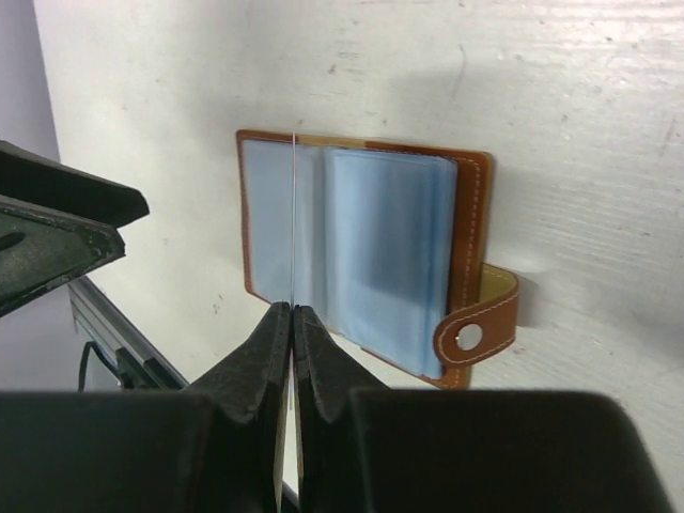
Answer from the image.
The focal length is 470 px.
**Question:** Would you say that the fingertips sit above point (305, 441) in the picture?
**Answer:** yes

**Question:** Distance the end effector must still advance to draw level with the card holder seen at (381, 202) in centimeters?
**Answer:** 6.3

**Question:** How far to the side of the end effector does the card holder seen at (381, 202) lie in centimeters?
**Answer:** right by 3.8

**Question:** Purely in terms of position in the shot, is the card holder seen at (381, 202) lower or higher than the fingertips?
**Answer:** higher

